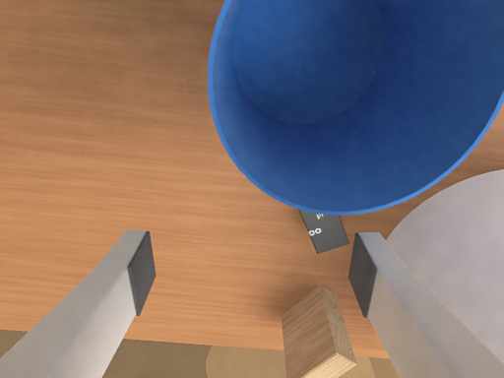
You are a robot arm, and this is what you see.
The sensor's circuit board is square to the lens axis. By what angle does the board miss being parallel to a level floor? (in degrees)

28°

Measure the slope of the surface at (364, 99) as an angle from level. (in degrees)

88°

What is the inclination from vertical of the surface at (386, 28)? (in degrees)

3°

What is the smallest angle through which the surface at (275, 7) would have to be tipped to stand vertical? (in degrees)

90°

